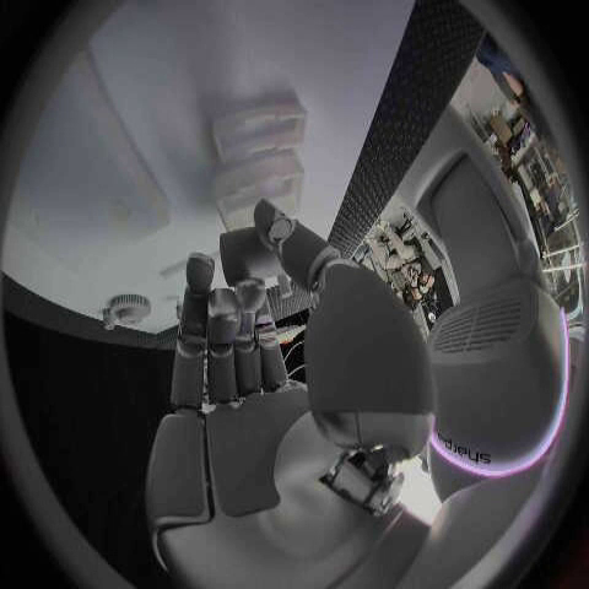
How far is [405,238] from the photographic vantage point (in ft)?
6.711

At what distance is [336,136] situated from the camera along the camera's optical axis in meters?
0.104

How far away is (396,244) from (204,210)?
7.809ft

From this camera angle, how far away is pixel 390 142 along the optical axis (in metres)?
0.123

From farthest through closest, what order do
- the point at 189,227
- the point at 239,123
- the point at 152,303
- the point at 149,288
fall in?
the point at 152,303
the point at 149,288
the point at 189,227
the point at 239,123

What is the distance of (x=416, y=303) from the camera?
7.167 feet

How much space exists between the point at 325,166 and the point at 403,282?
2810 mm

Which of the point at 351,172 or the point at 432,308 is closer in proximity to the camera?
the point at 351,172

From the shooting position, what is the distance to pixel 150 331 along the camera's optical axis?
0.273m

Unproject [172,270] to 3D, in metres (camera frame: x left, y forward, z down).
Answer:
(0.136, 0.161, -0.021)

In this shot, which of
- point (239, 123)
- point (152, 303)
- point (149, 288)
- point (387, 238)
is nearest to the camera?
point (239, 123)

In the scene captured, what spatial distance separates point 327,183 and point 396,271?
2761 mm

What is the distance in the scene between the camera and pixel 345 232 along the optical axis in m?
0.260

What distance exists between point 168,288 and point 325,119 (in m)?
0.231

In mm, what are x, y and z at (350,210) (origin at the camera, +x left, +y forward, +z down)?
(-84, 209, -93)

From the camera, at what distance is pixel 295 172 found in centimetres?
10.4

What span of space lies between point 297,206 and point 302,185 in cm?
2.0

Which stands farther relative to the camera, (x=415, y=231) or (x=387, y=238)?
(x=387, y=238)

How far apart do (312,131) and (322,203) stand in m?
0.076

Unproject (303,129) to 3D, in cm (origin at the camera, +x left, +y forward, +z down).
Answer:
(-0.8, 8.4, -8.3)

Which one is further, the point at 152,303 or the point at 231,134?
the point at 152,303

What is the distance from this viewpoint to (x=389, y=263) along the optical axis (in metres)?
2.180

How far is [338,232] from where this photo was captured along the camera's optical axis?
9.94 inches
